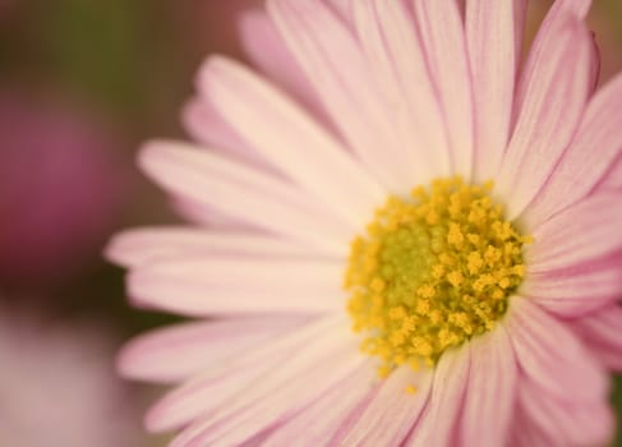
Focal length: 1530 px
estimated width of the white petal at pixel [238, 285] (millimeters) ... 4
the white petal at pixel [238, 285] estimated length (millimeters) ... 16
